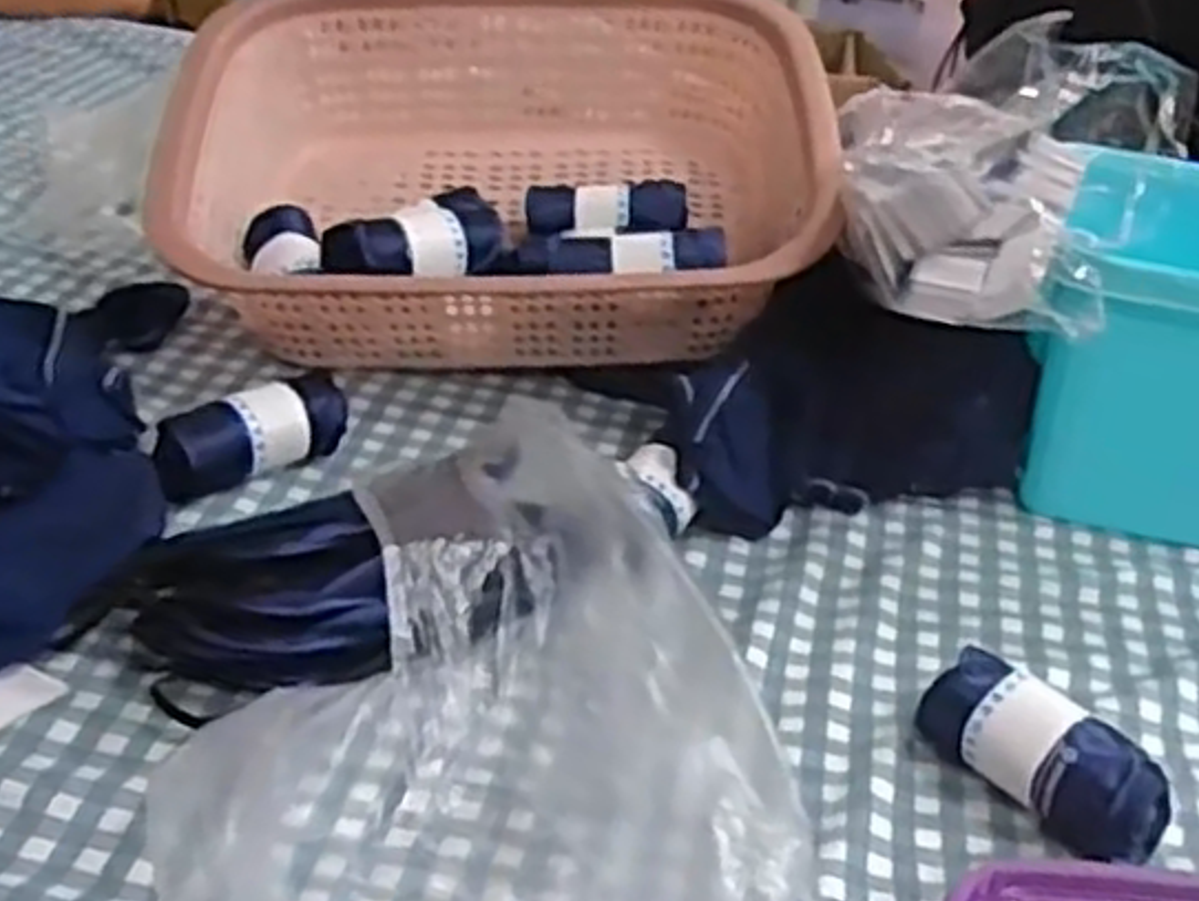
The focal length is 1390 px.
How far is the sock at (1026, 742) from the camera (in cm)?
54.9
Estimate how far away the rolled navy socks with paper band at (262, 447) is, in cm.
68.8
